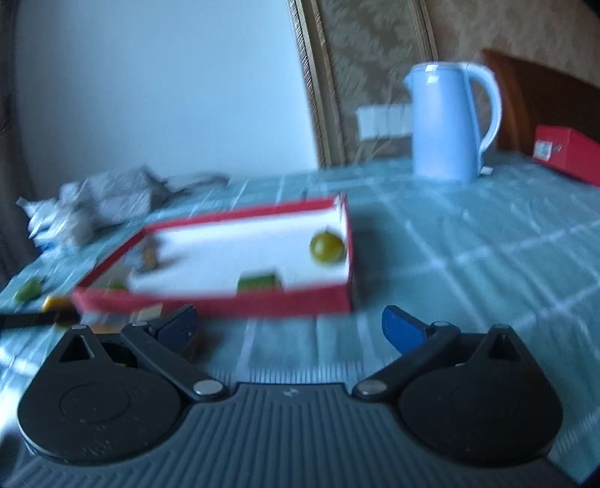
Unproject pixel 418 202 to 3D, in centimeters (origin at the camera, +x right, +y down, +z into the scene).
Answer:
(19.9, -5.6, 39.9)

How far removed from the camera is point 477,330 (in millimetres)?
165

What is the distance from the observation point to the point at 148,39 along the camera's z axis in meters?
0.645

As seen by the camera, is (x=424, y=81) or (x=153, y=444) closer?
(x=153, y=444)

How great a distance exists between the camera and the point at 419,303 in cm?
20.9

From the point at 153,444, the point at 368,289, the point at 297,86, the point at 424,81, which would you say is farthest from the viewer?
the point at 297,86

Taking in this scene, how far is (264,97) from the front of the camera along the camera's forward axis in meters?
0.733

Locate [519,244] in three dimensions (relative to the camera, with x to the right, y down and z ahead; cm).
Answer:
(26.4, 0.6, 24.1)

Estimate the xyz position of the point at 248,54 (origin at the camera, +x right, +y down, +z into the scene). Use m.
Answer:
(-0.121, -0.535, 0.680)

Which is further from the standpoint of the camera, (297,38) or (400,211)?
(297,38)

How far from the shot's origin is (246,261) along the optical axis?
31.9cm

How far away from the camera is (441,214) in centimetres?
34.8

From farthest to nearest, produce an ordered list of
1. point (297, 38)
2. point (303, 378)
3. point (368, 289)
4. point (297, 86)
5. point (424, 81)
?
point (297, 86)
point (297, 38)
point (424, 81)
point (368, 289)
point (303, 378)

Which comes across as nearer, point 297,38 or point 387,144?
point 297,38

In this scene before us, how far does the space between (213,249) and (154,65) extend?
2.385 ft

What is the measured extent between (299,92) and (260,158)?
0.751 feet

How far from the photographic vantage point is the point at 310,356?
0.184m

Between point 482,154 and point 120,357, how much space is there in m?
0.612

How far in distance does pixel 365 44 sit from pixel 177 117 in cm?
59.8

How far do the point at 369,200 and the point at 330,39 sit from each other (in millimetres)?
517

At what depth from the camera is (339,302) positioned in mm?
207

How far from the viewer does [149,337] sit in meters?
0.079

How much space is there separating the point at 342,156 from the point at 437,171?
324 mm
